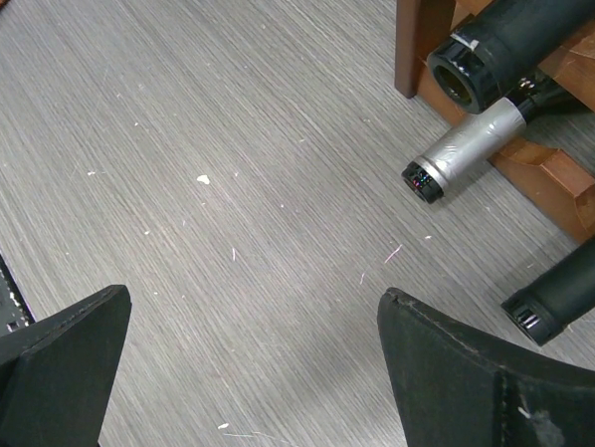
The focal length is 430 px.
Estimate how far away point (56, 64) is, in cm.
39.9
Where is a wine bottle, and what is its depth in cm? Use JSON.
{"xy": [499, 44], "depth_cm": 14.1}
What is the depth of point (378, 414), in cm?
28.0
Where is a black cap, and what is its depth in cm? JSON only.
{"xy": [420, 181], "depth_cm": 25.2}
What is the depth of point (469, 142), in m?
0.244
